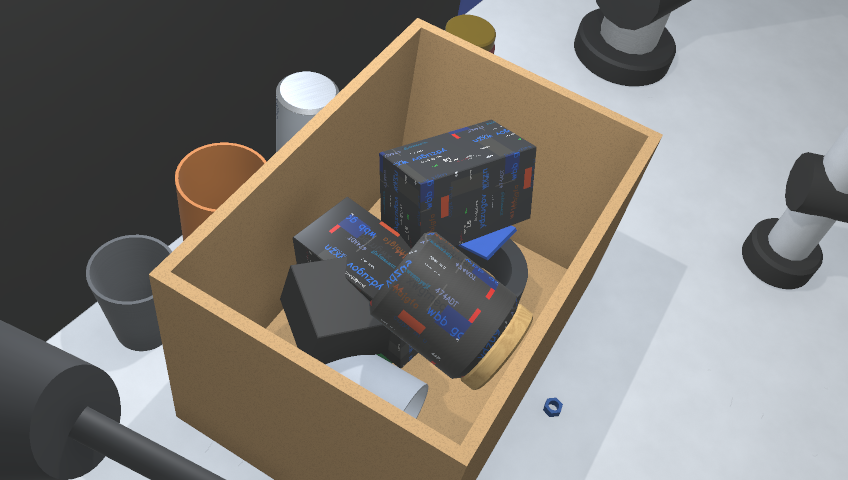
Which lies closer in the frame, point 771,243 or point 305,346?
point 305,346

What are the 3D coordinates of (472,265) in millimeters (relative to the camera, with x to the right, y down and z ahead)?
(36, 19, 643)

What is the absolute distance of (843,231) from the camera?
104.2cm

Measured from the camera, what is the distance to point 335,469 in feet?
2.182

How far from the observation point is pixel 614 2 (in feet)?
3.585

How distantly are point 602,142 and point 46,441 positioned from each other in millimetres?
613

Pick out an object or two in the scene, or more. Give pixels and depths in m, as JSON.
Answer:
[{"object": "cup", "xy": [128, 282], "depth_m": 0.812}, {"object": "nut", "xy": [555, 404], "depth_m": 0.835}]

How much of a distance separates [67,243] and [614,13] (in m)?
0.881

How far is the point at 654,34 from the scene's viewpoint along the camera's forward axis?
1129 mm

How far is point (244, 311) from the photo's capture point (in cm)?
77.2

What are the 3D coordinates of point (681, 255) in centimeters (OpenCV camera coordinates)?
(29.6, 1.8, 98.2)

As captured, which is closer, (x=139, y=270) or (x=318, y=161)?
(x=318, y=161)

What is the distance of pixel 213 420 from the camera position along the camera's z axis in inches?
28.88

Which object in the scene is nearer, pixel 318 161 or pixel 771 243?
pixel 318 161

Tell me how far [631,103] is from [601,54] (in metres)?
0.077

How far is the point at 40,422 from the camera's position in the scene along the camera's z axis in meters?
0.287

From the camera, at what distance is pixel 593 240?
684 millimetres

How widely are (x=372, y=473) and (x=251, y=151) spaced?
1.169ft
